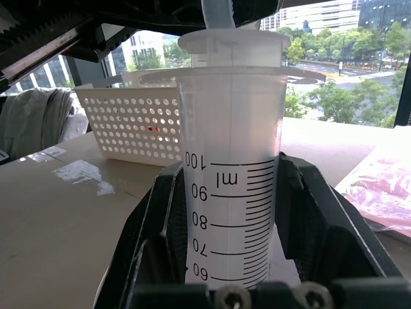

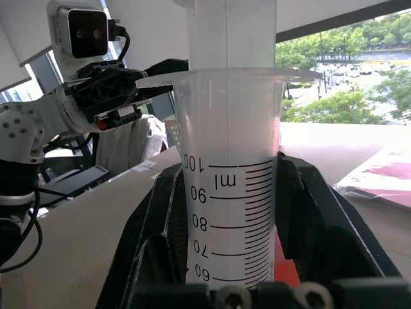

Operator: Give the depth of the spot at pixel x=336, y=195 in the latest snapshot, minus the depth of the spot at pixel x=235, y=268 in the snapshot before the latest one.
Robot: -2.1 centimeters.
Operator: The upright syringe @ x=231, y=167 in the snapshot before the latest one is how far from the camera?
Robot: 7.8 centimeters.
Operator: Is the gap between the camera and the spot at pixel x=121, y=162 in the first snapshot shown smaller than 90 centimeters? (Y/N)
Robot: Y.
